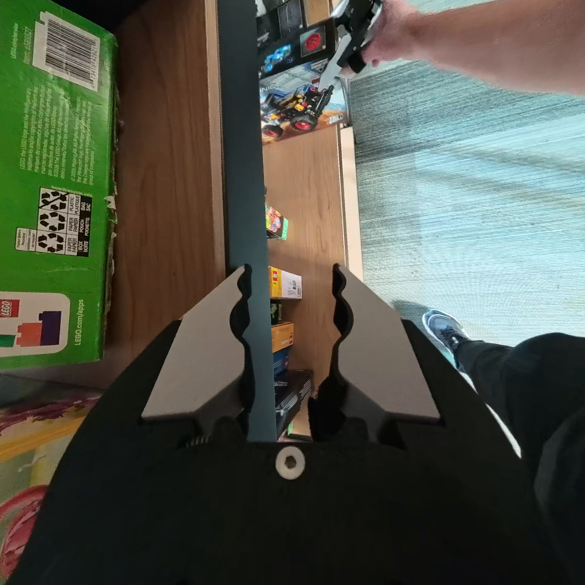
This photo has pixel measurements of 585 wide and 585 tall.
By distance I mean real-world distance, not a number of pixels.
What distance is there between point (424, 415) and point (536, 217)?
1409 millimetres

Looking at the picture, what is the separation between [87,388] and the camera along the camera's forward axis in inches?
6.18

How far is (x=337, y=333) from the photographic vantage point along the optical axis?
24.47 inches

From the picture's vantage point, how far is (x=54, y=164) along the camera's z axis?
0.414ft

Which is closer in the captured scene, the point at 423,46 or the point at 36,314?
the point at 36,314

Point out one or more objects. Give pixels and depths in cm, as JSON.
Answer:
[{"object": "green toy box", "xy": [54, 177], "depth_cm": 12.6}, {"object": "sneaker", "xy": [443, 329], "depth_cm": 108.4}, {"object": "wooden shelf", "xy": [168, 189], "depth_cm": 14.5}]

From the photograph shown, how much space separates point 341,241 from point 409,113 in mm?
1046

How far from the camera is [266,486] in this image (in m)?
0.05

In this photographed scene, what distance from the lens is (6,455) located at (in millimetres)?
89

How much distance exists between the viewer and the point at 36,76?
0.406ft

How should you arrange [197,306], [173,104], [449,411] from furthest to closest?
[173,104]
[197,306]
[449,411]

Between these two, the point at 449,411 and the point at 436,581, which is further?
the point at 449,411

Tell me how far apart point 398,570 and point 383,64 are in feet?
5.81

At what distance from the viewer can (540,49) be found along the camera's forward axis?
282 millimetres

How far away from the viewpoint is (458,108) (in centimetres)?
113.2

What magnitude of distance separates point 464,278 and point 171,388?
4.293ft

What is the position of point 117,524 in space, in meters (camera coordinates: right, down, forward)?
(-0.029, 0.039, 0.041)

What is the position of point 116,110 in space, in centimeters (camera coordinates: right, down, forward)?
(-10.6, -11.0, 14.8)
